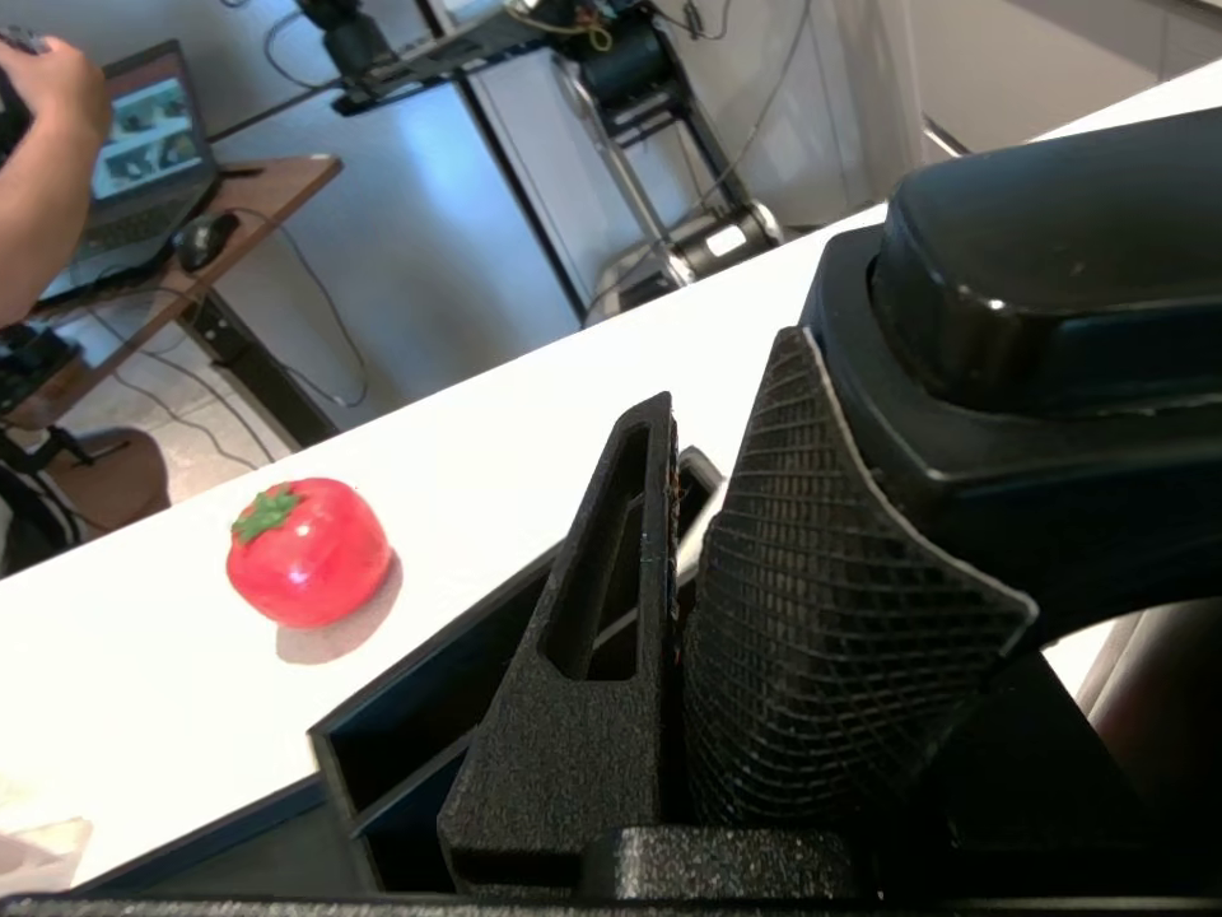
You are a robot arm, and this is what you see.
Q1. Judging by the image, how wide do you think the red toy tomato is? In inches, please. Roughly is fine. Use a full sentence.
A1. Edge to edge, the red toy tomato spans 3 inches.

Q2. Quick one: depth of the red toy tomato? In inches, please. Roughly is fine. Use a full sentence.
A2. From where the picture was taken, the red toy tomato is about 16 inches away.

